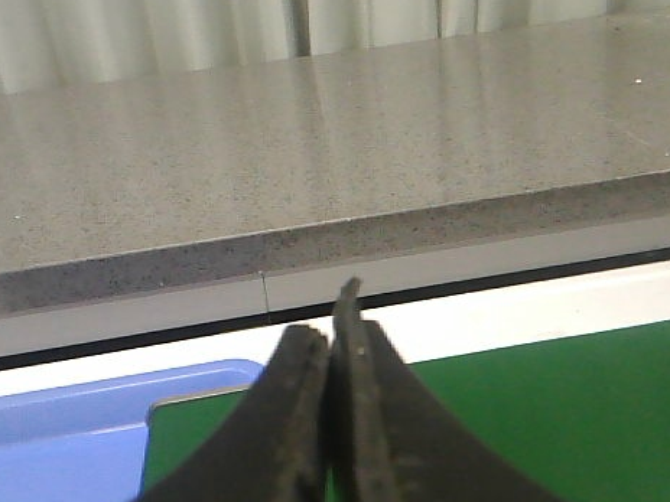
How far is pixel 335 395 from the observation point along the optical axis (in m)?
0.111

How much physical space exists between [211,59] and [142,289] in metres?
0.671

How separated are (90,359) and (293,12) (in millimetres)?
754

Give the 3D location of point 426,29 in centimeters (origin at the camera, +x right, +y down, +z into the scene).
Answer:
(15.7, -37.8, 119.0)

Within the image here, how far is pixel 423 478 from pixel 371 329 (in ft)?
0.137

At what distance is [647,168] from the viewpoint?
627 mm

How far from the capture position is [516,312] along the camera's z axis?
62.2 cm

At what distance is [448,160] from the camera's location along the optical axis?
0.696 m

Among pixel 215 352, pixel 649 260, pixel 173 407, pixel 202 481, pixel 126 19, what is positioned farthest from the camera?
pixel 126 19

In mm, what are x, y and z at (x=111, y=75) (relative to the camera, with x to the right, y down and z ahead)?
(-367, -289, 1150)

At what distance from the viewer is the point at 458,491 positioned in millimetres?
72

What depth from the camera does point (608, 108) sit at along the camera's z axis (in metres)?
0.776

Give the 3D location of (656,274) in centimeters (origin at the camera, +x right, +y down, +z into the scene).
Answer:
(29.0, 2.1, 64.7)

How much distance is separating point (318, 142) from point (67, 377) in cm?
36.0

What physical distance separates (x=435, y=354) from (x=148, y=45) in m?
0.828

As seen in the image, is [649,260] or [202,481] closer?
[202,481]

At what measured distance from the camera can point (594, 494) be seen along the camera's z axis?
0.361 metres

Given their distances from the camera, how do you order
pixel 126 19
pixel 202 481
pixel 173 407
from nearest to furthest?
1. pixel 202 481
2. pixel 173 407
3. pixel 126 19

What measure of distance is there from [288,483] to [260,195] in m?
0.602

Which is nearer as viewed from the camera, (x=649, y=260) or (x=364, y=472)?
(x=364, y=472)

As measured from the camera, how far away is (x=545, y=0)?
123.5 cm

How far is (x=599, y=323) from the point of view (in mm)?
594
